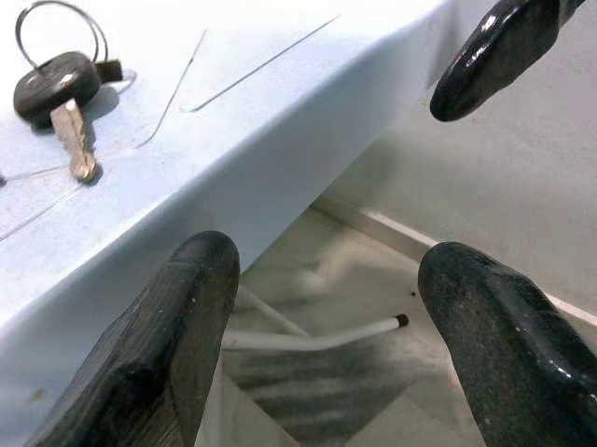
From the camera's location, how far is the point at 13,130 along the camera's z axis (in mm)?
145

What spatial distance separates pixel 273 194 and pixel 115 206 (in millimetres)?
57

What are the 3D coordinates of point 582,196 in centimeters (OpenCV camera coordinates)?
(44.1, -4.5, 59.2)

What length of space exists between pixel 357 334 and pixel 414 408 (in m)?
0.180

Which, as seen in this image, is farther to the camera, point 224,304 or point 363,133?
point 363,133

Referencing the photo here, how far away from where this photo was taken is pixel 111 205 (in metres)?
0.108

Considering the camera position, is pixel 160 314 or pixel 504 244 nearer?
pixel 160 314

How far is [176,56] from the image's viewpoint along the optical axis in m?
0.172

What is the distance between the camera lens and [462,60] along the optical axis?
13.8 cm

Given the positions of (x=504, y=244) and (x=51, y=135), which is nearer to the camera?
(x=51, y=135)

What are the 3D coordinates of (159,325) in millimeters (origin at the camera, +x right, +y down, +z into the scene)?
(-23, 16, 61)

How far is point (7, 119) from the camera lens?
0.151 m

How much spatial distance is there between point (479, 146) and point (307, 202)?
595 mm

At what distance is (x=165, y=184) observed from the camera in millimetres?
110

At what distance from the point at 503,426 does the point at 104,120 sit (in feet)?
0.505

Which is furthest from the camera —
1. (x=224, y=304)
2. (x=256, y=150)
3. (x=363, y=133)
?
(x=363, y=133)

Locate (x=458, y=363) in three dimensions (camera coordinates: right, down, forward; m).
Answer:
(0.035, 0.031, 0.086)

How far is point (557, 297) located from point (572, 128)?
359 millimetres

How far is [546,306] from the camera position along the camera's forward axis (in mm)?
66

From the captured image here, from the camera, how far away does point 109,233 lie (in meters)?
0.099

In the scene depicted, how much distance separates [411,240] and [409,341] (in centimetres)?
22.8

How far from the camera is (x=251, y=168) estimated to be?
0.422 feet

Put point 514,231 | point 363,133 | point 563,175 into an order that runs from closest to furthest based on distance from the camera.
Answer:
1. point 363,133
2. point 563,175
3. point 514,231
